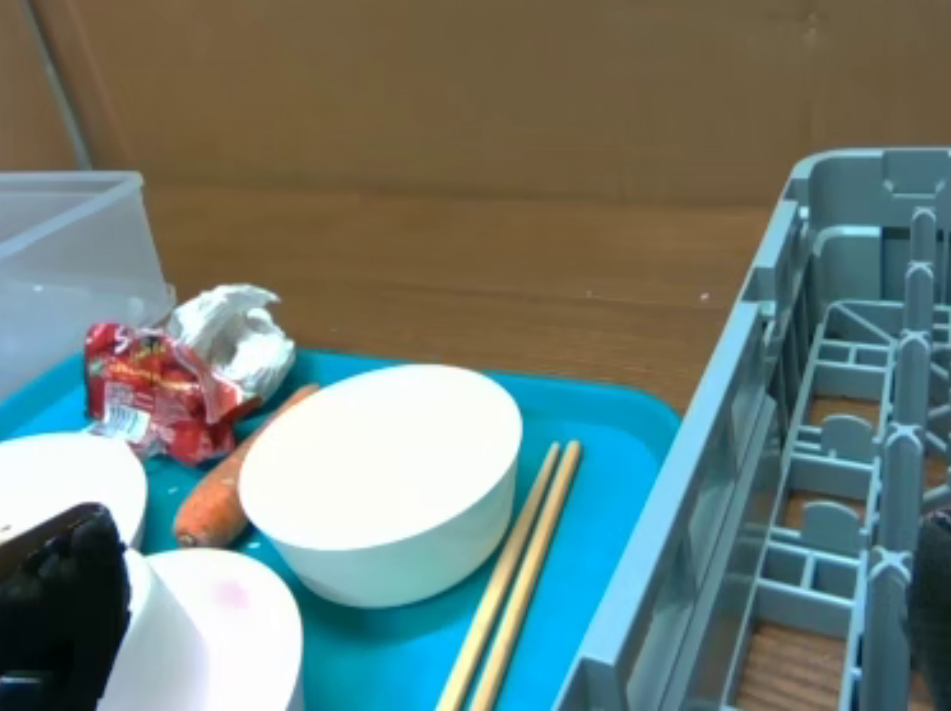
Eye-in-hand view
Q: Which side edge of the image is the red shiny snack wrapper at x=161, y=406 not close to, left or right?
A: right
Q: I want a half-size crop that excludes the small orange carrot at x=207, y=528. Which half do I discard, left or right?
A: left
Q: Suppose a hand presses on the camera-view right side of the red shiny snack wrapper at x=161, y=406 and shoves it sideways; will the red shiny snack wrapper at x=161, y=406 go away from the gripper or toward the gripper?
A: away from the gripper
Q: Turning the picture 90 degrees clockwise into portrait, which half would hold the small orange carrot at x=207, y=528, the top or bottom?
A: top
